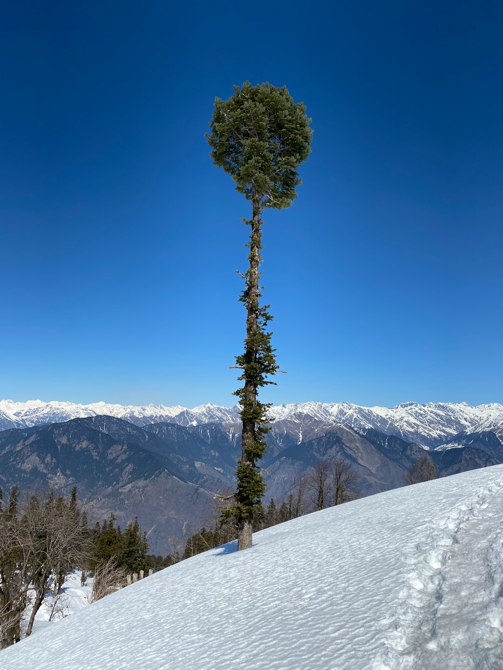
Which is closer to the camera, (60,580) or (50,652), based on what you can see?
(50,652)

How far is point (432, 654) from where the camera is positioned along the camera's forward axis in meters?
3.70

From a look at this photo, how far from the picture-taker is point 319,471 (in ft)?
168

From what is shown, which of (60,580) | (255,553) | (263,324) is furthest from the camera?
(60,580)

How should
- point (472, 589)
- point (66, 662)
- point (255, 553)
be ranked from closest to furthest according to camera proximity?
point (472, 589) → point (66, 662) → point (255, 553)

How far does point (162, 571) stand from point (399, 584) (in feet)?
44.6

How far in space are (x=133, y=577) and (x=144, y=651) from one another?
128ft

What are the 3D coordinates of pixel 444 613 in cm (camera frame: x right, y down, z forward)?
(228, 330, 429)

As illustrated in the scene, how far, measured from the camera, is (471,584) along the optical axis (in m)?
4.80

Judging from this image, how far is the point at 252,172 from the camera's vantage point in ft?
52.1

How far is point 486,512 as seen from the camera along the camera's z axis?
7477 mm

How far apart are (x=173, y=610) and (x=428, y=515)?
20.1 feet

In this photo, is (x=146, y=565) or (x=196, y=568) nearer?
(x=196, y=568)

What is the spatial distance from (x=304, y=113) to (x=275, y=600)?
18434 mm

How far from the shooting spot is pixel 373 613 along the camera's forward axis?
4688 mm

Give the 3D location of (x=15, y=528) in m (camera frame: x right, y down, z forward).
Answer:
(-15.79, 12.93, 24.17)

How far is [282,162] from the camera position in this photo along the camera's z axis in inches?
663

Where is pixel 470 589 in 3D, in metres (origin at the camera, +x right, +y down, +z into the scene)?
(2.84, 3.30, 4.69)

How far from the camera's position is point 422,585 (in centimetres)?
511

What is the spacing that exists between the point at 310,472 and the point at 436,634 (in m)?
61.4

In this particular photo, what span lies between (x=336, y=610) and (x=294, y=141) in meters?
17.5

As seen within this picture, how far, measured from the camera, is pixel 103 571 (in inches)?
1144

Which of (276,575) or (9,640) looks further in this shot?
(9,640)
